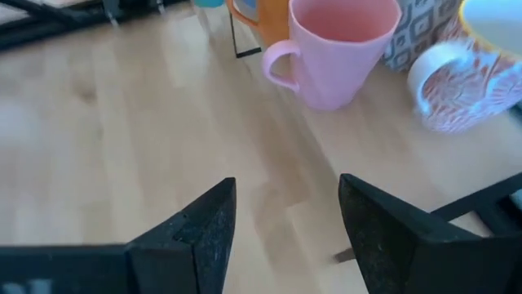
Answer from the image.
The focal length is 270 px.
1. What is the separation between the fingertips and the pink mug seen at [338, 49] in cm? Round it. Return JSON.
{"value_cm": 14}
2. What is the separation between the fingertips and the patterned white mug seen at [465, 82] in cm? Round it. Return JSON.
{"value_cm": 19}
